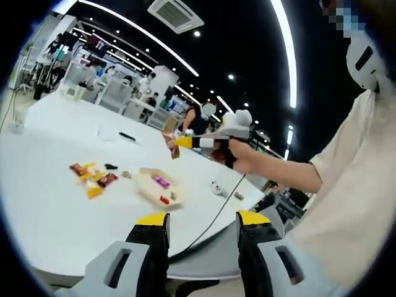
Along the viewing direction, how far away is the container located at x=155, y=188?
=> Approx. 47 centimeters.
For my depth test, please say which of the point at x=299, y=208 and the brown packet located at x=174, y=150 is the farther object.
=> The point at x=299, y=208.
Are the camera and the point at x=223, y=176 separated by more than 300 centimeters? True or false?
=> False.
